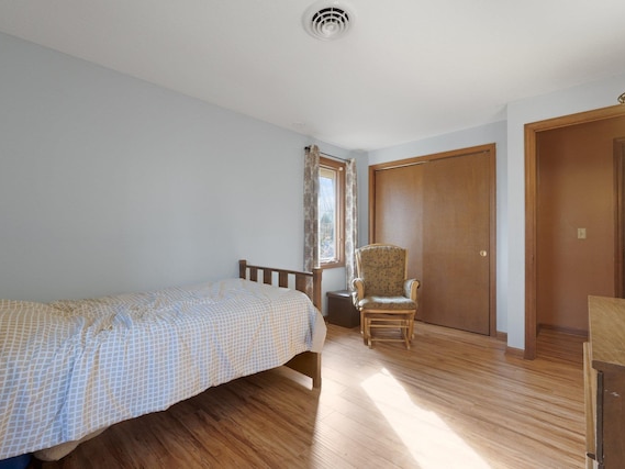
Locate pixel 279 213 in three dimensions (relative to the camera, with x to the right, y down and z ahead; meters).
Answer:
(-0.37, -0.24, 3.43)

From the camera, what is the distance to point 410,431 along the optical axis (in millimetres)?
1683

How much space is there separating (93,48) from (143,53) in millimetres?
312

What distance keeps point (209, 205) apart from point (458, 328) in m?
3.15

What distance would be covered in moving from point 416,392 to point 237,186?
2434 mm

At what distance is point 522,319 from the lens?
2.67 m

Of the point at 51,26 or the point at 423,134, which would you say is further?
the point at 423,134

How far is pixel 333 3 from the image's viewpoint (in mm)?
1574

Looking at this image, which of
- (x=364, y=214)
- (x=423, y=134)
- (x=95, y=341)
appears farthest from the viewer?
(x=364, y=214)

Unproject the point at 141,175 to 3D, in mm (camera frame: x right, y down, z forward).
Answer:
(-1391, -483, 2464)

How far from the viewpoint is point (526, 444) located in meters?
1.54

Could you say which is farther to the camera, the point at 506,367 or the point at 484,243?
the point at 484,243

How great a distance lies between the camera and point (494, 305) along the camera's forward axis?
3.21 meters

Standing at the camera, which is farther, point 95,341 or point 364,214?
point 364,214

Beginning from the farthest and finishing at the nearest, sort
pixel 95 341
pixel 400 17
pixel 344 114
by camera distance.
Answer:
pixel 344 114, pixel 400 17, pixel 95 341

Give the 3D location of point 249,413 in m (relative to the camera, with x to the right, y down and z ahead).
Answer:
(-0.39, 1.13, 1.88)

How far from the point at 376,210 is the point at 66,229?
351 centimetres

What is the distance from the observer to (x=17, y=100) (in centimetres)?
197

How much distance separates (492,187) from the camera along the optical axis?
3.22 meters

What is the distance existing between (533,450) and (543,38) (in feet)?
7.88

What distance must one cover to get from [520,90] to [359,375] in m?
2.79

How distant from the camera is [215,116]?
114 inches

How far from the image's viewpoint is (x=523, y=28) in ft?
5.66
